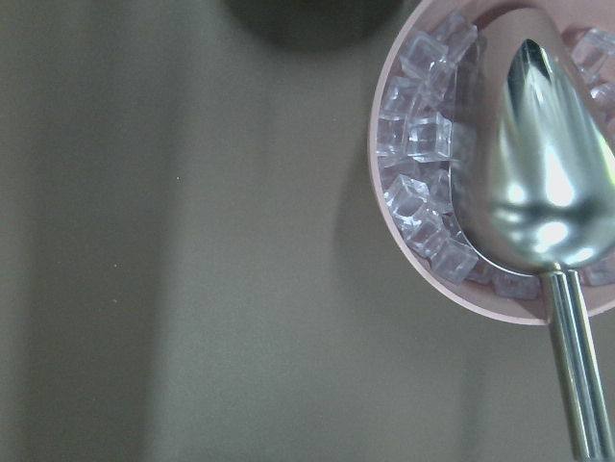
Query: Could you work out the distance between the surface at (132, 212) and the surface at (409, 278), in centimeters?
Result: 20.6 centimeters
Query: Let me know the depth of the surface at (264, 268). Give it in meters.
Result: 0.322 meters
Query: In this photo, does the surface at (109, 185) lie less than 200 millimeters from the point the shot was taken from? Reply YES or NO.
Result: NO
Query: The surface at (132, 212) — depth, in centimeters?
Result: 30.9 centimeters
